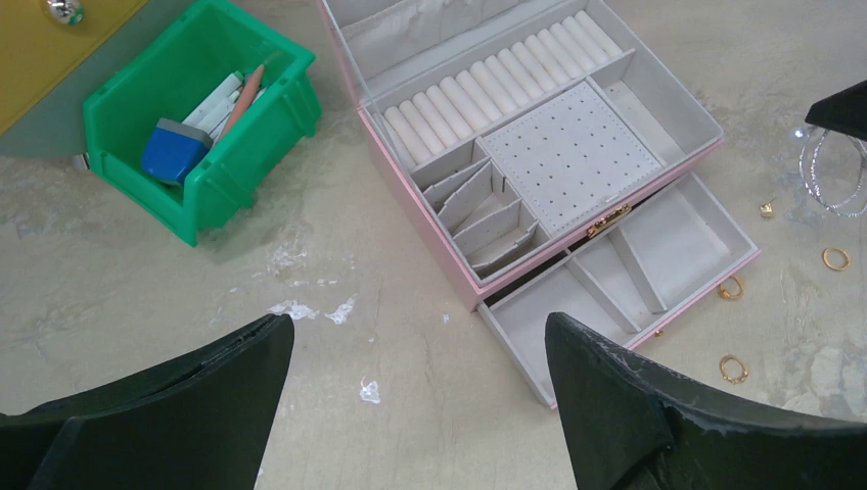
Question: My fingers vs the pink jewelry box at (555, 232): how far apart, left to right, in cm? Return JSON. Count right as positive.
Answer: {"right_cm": 9.0}

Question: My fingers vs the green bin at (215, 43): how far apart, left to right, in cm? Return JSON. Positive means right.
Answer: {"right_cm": -19.5}

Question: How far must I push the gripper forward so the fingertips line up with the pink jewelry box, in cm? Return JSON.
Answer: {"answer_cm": 13.9}

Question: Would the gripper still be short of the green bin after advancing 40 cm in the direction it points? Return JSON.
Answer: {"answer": false}

